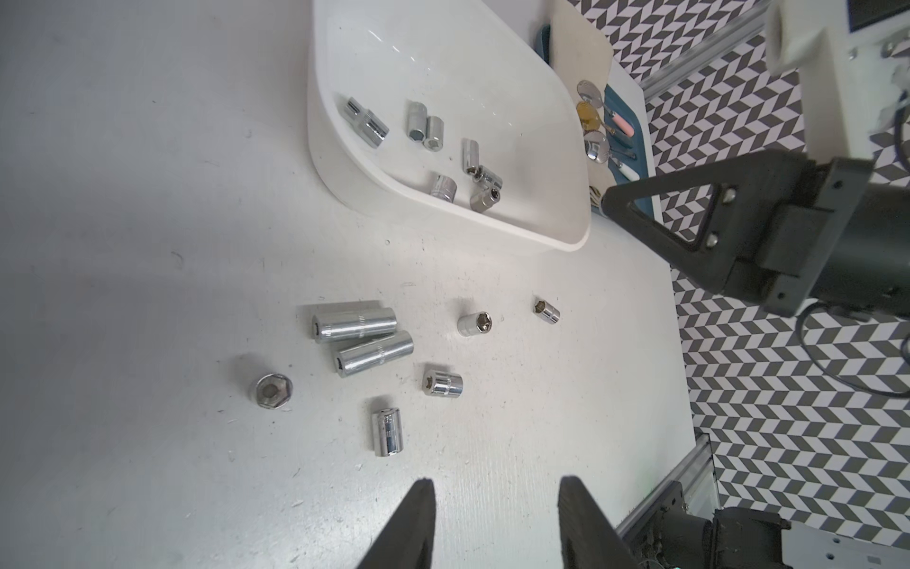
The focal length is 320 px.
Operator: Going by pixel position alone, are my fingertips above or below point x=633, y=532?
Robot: Above.
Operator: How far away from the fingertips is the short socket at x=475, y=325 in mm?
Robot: Approximately 168 mm.
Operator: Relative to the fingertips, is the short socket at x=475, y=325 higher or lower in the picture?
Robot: Higher.
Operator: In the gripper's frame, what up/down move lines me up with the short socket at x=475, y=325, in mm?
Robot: Down: 47 mm.
